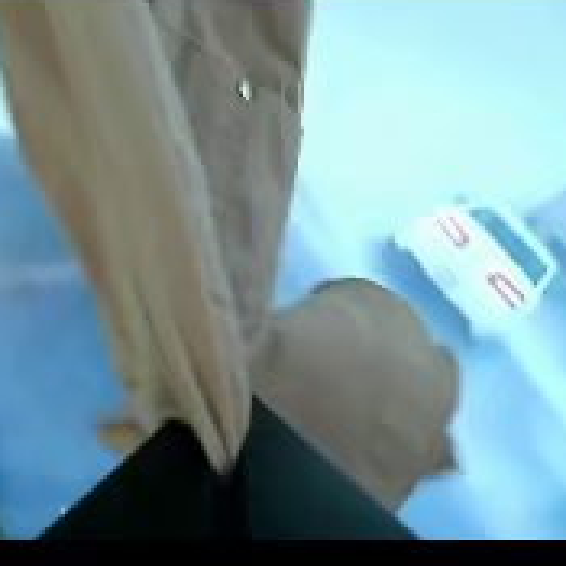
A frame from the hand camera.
Query: At what distance from the camera does the spot at pixel (412, 270) appear?
(a) 62.5 cm
(b) 107.1 cm
Result: a
Query: What's the distance between the spot at pixel (412, 270) and the spot at pixel (247, 447)?
(a) 50.9 cm
(b) 91.3 cm
Result: a
Query: Does the spot at pixel (499, 405) sit beyond the 30 cm mark from the camera?
(a) Yes
(b) No
Result: a
Query: The spot at pixel (483, 318) is less than 80 cm from camera, true?
(a) No
(b) Yes
Result: b
Query: Estimate the camera's range to the spot at pixel (273, 425).
(a) 7.7 cm
(b) 14.1 cm
Result: b
Query: what depth is the spot at pixel (247, 447) at
(a) 13.0 cm
(b) 21.1 cm
Result: a
